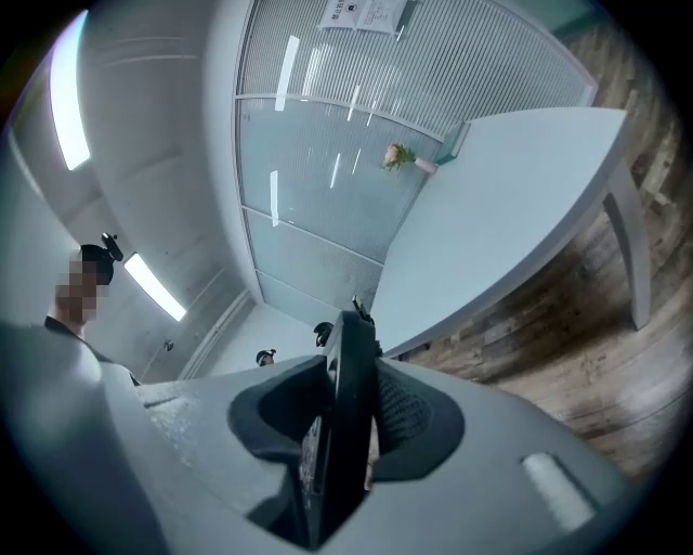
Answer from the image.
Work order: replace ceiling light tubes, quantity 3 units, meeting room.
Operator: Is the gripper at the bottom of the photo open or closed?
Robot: Mostly closed
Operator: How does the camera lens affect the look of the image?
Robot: The wide fisheye lens bends straight lines into curves and leaves the corners dark.
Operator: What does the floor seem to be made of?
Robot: The floor seems to be made of wood or wood-look planks.
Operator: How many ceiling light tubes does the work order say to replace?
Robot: The work order says to replace 3 units.
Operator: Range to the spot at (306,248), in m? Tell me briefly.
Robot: Somewhere near 1.79m.
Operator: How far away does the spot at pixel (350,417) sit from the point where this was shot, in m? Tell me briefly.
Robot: Roughly 0.07m from the viewpoint.
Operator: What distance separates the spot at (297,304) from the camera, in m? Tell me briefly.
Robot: 2.79m from the camera.
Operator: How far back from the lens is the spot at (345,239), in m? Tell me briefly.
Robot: It's about 1.53m away.
